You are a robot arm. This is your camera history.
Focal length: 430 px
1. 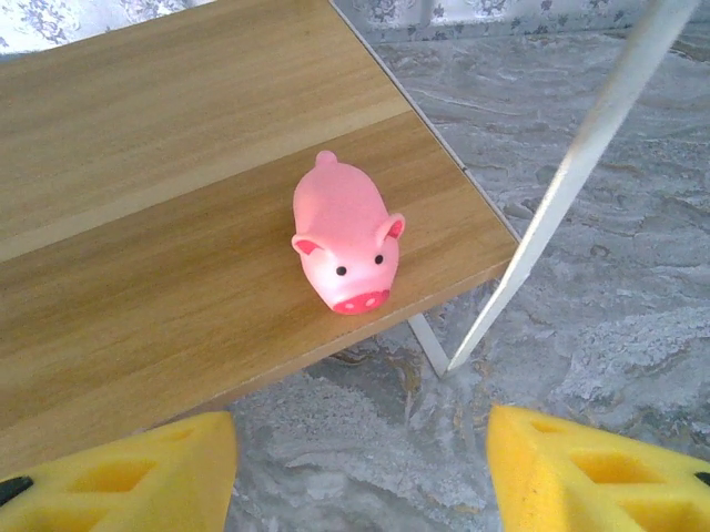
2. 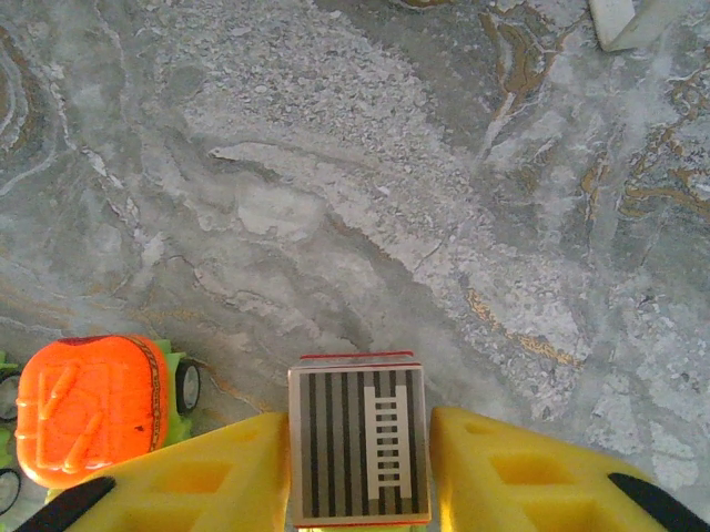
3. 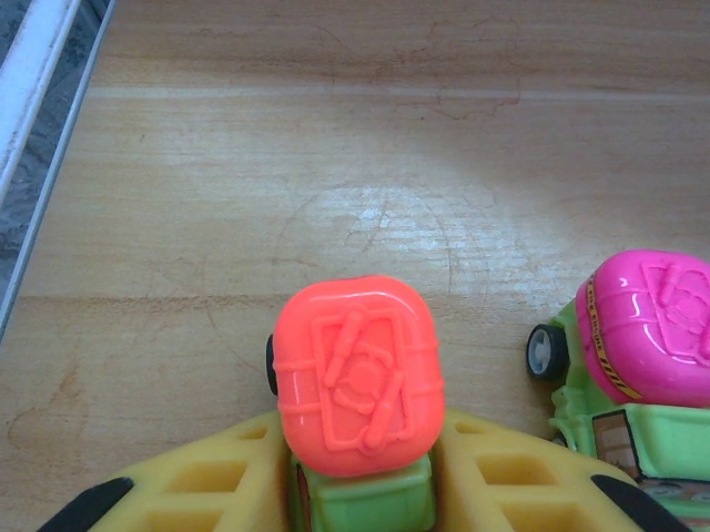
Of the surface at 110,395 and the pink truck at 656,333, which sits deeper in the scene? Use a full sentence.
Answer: Depth comparison of the surface at 110,395 and the pink truck at 656,333: the farther is the surface at 110,395.
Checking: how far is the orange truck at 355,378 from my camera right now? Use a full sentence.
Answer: The camera depth at the orange truck at 355,378 is 6.3cm.
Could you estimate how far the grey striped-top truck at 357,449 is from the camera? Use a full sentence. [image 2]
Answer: The distance from the camera to the grey striped-top truck at 357,449 is 8.2cm.
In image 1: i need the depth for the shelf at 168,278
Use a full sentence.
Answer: The distance between the lens and the shelf at 168,278 is 14.7cm.
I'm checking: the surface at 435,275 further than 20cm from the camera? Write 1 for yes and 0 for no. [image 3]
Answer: 0
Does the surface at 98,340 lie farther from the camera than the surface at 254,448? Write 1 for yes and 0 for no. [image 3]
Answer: 1
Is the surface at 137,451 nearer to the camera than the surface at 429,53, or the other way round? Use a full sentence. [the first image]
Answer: Of the surface at 429,53 and the surface at 137,451, the shallower in depth is the surface at 137,451.
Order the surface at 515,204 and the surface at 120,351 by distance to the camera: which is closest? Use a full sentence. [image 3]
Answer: Measured from the camera, the closer of the surface at 515,204 and the surface at 120,351 is the surface at 120,351.
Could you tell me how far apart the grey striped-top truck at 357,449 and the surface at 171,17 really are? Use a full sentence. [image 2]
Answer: The 3D distance between the grey striped-top truck at 357,449 and the surface at 171,17 comes to 13.6cm.
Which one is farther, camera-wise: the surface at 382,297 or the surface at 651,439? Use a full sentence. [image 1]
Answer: Between the surface at 382,297 and the surface at 651,439, the more distant from the lens is the surface at 651,439.
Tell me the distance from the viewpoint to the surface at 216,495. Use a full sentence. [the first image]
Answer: The surface at 216,495 appears at a camera distance of 8.4cm.
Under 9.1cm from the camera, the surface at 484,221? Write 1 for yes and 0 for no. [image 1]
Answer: 0
